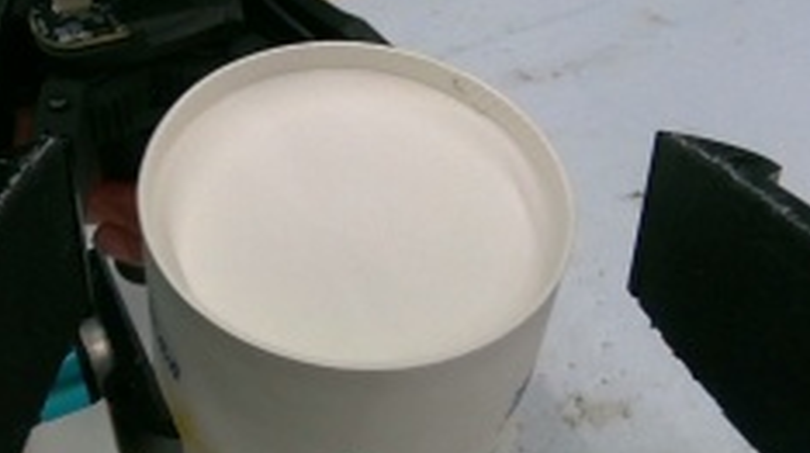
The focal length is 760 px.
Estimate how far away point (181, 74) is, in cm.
18.3
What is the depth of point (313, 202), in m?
0.10
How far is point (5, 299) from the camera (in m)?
0.08
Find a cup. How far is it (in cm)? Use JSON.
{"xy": [354, 195], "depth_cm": 9.8}
